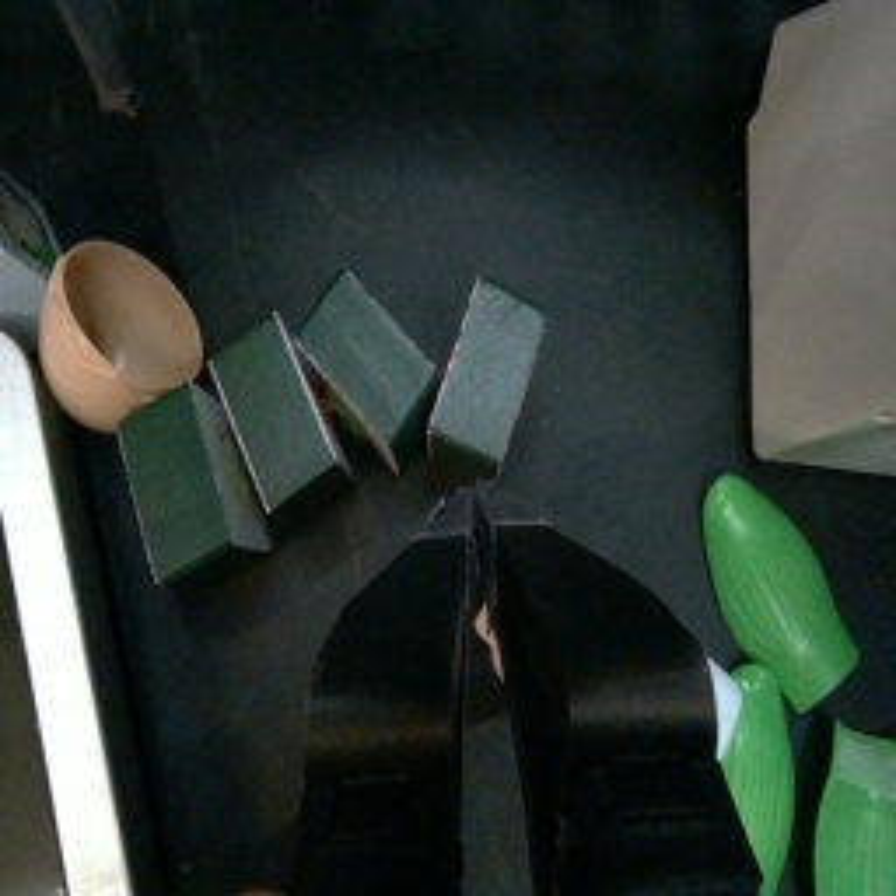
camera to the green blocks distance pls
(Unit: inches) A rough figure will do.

6

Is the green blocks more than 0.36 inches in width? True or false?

True

